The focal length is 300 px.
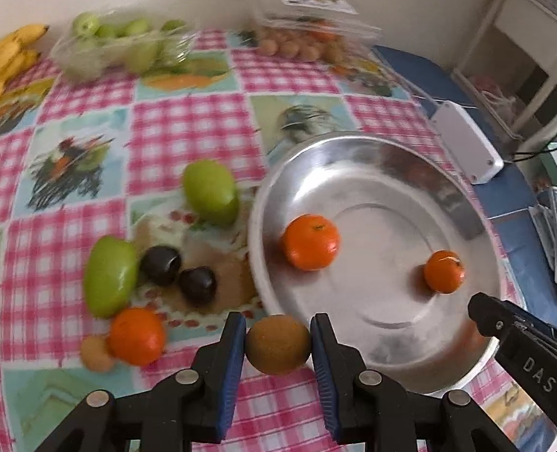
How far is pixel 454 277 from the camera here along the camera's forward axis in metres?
0.21

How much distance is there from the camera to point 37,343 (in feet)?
0.49

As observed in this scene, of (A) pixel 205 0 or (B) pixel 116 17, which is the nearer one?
(B) pixel 116 17

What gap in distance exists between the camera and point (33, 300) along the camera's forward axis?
0.542ft

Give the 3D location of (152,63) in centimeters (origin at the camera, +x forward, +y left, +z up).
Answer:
(30.0, 15.0, 19.8)

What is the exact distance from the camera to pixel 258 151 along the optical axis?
274mm

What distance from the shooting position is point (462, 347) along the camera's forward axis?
19.8cm

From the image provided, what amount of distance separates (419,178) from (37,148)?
0.40 meters

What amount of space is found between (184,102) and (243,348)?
0.27 metres

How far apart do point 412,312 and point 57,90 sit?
0.47 m

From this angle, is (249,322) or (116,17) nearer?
(249,322)

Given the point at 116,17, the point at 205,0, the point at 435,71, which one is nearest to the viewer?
the point at 116,17

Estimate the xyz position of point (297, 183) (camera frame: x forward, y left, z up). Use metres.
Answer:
(0.245, -0.015, 0.035)

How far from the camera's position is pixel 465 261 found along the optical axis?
0.25 meters

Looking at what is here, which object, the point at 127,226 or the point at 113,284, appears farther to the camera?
the point at 127,226

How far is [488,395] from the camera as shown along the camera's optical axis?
0.19 meters

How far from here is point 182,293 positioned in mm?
184

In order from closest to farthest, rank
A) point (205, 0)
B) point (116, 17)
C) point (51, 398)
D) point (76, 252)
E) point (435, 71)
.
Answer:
point (51, 398)
point (76, 252)
point (116, 17)
point (205, 0)
point (435, 71)

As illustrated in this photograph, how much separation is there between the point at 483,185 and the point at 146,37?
455 mm

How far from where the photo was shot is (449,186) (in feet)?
0.87

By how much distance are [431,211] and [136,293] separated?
27.6 cm

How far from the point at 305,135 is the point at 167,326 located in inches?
8.70

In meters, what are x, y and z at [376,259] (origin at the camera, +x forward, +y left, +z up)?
(0.240, -0.082, -0.028)
